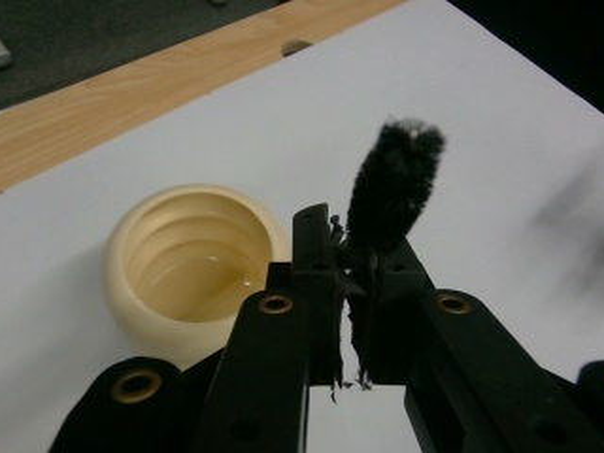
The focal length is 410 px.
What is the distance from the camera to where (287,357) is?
0.061 m

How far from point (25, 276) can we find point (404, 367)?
29.8cm

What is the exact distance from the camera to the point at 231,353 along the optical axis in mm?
62

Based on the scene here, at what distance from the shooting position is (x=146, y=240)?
0.250m

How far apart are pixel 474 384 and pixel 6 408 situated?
295mm

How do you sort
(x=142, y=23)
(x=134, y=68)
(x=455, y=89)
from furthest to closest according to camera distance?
(x=142, y=23)
(x=455, y=89)
(x=134, y=68)

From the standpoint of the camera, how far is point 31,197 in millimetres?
317

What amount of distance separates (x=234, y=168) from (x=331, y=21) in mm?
291

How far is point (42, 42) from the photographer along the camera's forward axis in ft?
4.003

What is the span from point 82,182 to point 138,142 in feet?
0.194

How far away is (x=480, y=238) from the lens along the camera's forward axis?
384 mm

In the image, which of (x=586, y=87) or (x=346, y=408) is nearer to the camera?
(x=346, y=408)

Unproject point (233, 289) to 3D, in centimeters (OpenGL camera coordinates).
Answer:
(-5.1, -4.7, -30.5)

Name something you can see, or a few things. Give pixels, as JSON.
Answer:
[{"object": "thin black brush", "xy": [395, 184]}]

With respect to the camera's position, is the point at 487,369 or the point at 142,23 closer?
the point at 487,369

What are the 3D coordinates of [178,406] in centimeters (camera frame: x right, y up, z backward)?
(-1.7, -2.5, -5.6)

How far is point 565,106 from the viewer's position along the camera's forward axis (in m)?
0.515

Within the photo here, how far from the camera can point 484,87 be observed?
50.0 cm
